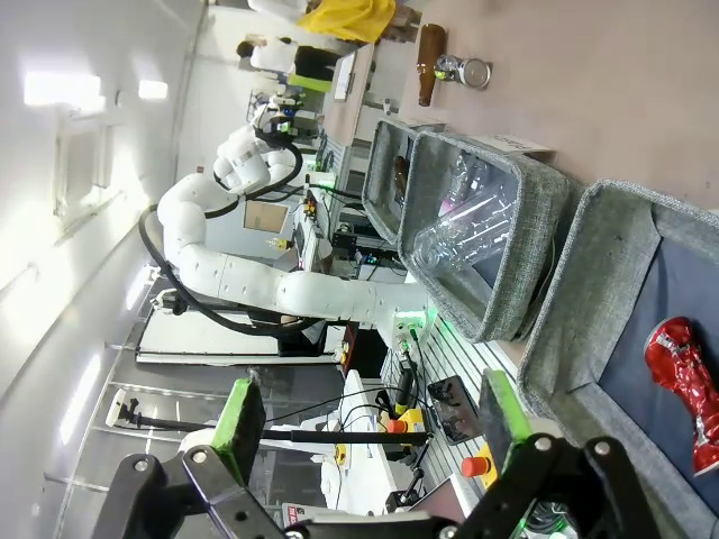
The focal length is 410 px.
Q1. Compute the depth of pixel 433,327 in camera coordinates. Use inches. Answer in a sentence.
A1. The camera is separated from pixel 433,327 by 39.4 in.

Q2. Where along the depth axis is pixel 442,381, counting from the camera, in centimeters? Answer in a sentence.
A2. The camera sees pixel 442,381 at a depth of 78.6 cm.

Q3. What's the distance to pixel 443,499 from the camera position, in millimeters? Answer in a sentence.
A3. From where the picture was taken, pixel 443,499 is about 754 mm away.

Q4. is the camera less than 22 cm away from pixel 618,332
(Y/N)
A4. N.

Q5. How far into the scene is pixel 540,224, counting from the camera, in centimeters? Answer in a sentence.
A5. From the viewpoint of this photo, pixel 540,224 is 39.9 cm away.

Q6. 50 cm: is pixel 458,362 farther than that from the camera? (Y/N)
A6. Y.

